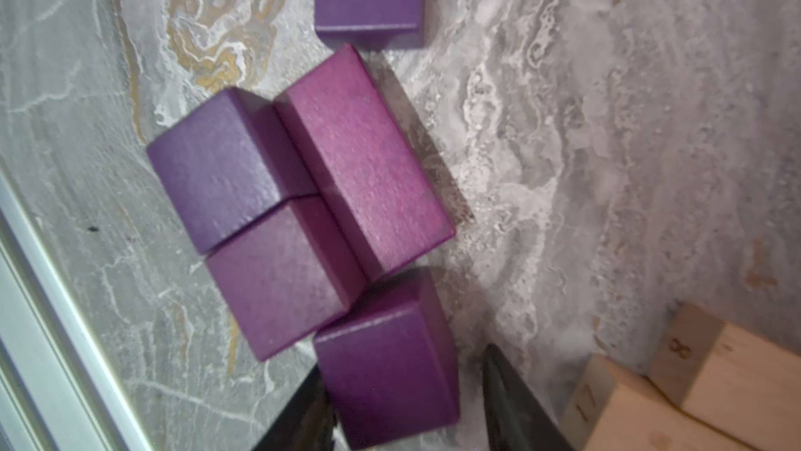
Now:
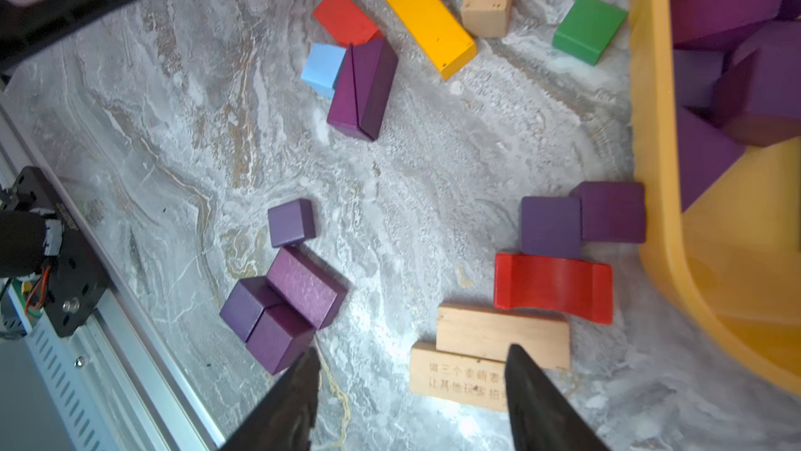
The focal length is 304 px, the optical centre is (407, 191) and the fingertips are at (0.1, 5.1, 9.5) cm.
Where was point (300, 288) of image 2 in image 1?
[359, 166]
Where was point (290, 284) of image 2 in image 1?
[336, 147]
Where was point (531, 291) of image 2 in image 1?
out of view
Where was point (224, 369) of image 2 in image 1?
[129, 249]
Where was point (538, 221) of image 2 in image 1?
out of view
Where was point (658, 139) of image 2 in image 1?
out of view
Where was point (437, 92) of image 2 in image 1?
out of view
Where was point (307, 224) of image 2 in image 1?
[418, 2]
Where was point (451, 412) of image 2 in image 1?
out of view
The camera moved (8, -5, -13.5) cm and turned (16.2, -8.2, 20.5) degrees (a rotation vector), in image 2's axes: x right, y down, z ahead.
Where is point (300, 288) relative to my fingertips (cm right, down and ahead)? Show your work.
Same point in image 1: (359, 166)
Lens distortion: small
Corrected for the turn = (359, 166) rotated by (-16.2, 8.2, -20.5) degrees = (411, 262)
Disparity in x = 411 − 300 = 111 px
Pixels from centre = 411 − 407 = 4 px
Depth = (focal length × move right − pixels from centre × move ahead) / disparity = (304 × 8 − 4 × (-13.5)) / 111 = (2432 − (-54)) / 111 = 2486 / 111 = 22.4 cm
Right of the camera ≈ -7.8 cm
Down from the camera ≈ 6.7 cm
From the fingertips = (right, down, depth) − fingertips = (-7.8, 6.7, 22.4) − (0.1, 5.1, 9.5) = (-7.9, 1.6, 12.9) cm
Is that point where the fingertips would close? no
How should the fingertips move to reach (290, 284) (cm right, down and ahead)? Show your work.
Same point in image 1: (336, 147)
Lens distortion: small
Corrected for the turn = (336, 147) rotated by (-16.2, 8.2, -20.5) degrees = (384, 252)
Disparity in x = 384 − 290 = 94 px
Pixels from centre = 384 − 407 = -23 px
Depth = (focal length × move right − pixels from centre × move ahead) / disparity = (304 × 8 − (-23) × (-13.5)) / 94 = (2432 − 310.5) / 94 = 2121.5 / 94 = 22.6 cm
Right of the camera ≈ -8.7 cm
Down from the camera ≈ 6.5 cm
From the fingertips = (right, down, depth) − fingertips = (-8.7, 6.5, 22.6) − (0.1, 5.1, 9.5) = (-8.8, 1.4, 13.1) cm
Is that point where the fingertips would close? no
